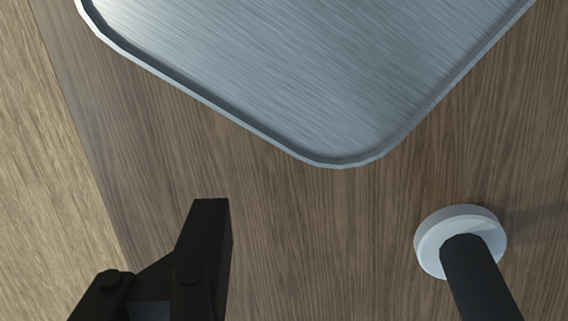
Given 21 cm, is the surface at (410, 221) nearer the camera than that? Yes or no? No
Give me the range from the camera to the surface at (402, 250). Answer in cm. Roughly 53.9 cm from the viewpoint.
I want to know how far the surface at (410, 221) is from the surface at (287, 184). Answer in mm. Looks like 134 mm.
